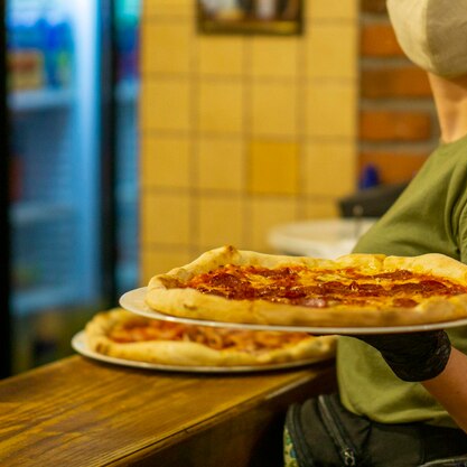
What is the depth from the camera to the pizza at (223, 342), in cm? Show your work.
Edge pixels: (86, 325), (332, 357)
Physical size parallel to the image plane ≈ 30.6 cm
Apparent size = √((332 − 86)² + (357 − 325)²) = 248 px
Focal length ≈ 1880 px
Depth = focal length × physical size / apparent size = 1880 × 30.6 / 248 = 232.0 cm
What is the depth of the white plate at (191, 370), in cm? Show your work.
Edge pixels: (71, 338), (316, 363)
Physical size parallel to the image plane ≈ 29.6 cm
Apparent size = √((316 − 71)² + (363 − 338)²) = 246 px
Depth = focal length × physical size / apparent size = 1880 × 29.6 / 246 = 226.2 cm
